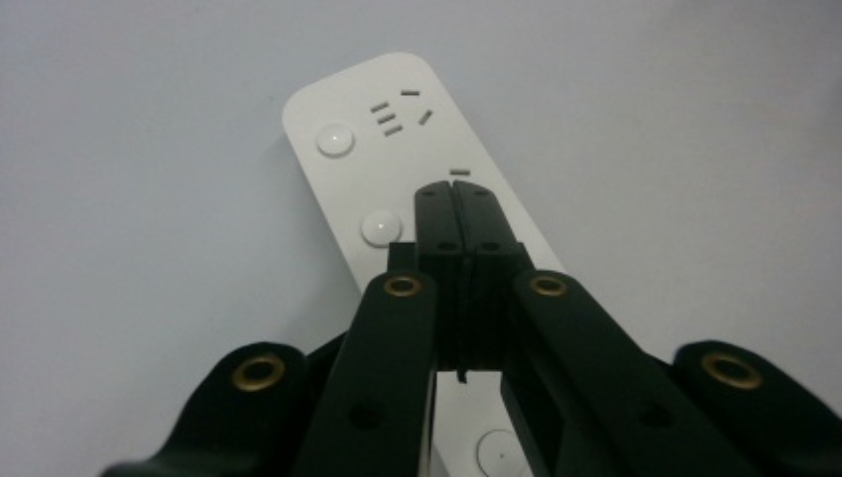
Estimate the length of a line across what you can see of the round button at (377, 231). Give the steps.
Real span: about 1.4 cm
Endpoints: (367, 242), (394, 215)
Span in the image = sqrt((394 - 367)^2 + (242 - 215)^2) = 38 px
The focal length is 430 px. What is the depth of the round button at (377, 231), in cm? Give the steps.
Distance = focal length * real span / span in the image = 430 * 1.4 / 38 = 15.8 cm
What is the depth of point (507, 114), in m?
0.211
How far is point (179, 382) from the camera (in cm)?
16.7
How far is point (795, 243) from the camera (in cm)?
18.3
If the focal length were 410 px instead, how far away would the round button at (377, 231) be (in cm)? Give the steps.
Distance = focal length * real span / span in the image = 410 * 1.4 / 38 = 15.1 cm
